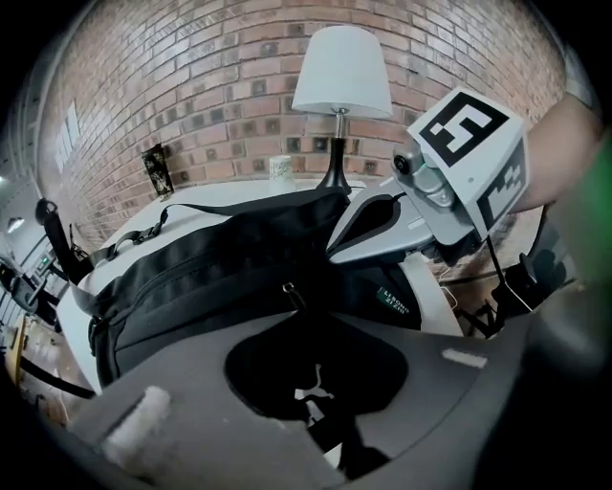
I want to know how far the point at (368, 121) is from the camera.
33.1 centimeters

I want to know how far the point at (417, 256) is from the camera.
19.4 centimeters

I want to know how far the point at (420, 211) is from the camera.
9.5 centimeters

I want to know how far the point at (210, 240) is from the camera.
12.1 centimeters

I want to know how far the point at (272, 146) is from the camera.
39.5 centimeters

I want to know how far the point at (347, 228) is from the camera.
15.1 centimeters

